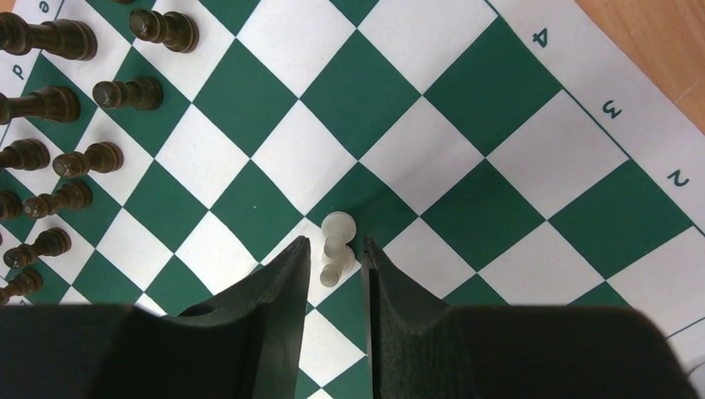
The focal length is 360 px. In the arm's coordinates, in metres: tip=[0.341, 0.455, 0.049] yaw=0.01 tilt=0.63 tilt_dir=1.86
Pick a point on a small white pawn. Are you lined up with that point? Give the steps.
Small white pawn: pixel (338, 266)
Spot straight below the gripper: (343, 232)
Offset right in the picture: about -0.001 m
Offset up in the picture: about -0.015 m
Picture right, in the arm's axes = (cos(yaw), sin(yaw)) = (cos(0.01), sin(0.01)) = (1.000, 0.010)
Picture up, in the arm's axes = (-sin(yaw), cos(yaw)) = (-0.010, 1.000)
Move = offset right * picture right + offset up * picture up = -0.001 * (1.000, 0.010) + (-0.015) * (-0.010, 1.000) = (-0.001, -0.015) m
Goal = tip + move = (0.341, 0.455) + (-0.001, -0.015) = (0.340, 0.440) m
Distance to move = sqrt((-0.001)^2 + (-0.015)^2) = 0.015 m
Lined up (within 0.02 m)? 0.015 < 0.02, so yes
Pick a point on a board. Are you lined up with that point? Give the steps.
Board: pixel (461, 120)
Spot straight below the gripper: (343, 232)
Offset right in the picture: about 0.049 m
Offset up in the picture: about 0.051 m
Picture right, in the arm's axes = (cos(yaw), sin(yaw)) = (cos(0.01), sin(0.01)) = (1.000, 0.010)
Picture up, in the arm's axes = (-sin(yaw), cos(yaw)) = (-0.010, 1.000)
Move = offset right * picture right + offset up * picture up = 0.049 * (1.000, 0.010) + 0.051 * (-0.010, 1.000) = (0.048, 0.051) m
Goal = tip + move = (0.341, 0.455) + (0.048, 0.051) = (0.389, 0.506) m
Distance to move = sqrt(0.048^2 + 0.051^2) = 0.070 m
Lined up (within 0.02 m)? 0.070 >= 0.02, so no
